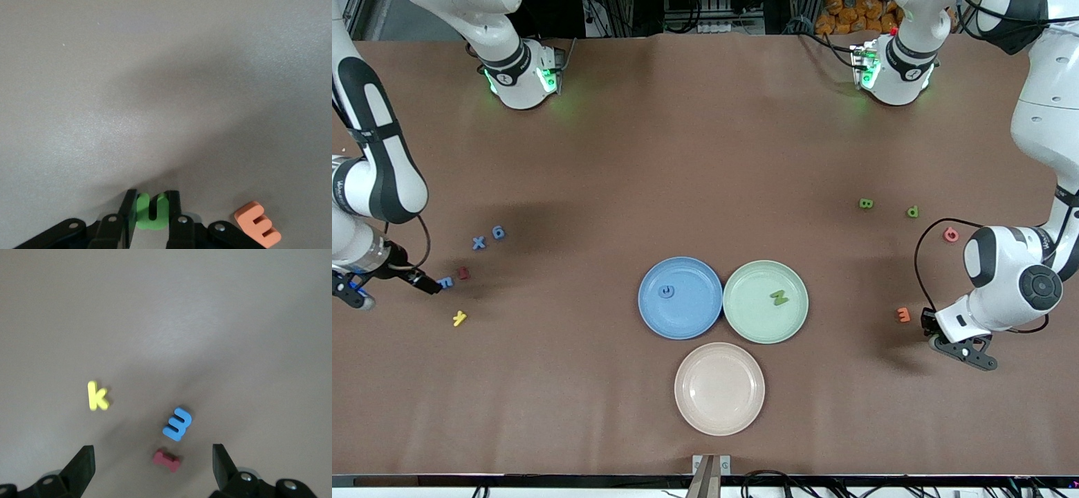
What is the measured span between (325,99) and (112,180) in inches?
6.42

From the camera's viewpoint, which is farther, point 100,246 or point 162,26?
point 162,26

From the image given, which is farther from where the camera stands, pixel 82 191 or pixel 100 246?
pixel 82 191

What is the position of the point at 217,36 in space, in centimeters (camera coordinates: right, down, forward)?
(3.6, -6.1, 15.1)

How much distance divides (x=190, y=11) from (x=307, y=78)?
94 mm

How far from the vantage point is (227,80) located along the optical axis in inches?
6.01

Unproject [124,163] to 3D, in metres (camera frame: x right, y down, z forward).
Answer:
(-0.030, 0.028, 0.156)

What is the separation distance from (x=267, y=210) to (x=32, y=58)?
202 mm

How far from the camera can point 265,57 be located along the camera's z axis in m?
0.151

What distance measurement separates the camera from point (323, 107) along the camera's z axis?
15.3cm

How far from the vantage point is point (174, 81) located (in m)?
0.153

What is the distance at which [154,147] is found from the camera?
0.156 m

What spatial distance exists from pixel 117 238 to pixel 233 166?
0.096 m

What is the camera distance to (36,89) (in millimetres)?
153

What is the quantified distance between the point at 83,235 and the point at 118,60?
0.361ft

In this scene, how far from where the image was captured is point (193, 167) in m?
0.156

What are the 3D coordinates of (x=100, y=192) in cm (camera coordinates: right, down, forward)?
(-4.8, 5.0, 15.8)

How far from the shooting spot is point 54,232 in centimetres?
10.2

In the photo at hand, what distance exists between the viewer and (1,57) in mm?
152

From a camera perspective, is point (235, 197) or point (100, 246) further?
point (235, 197)

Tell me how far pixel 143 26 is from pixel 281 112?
4.50 inches
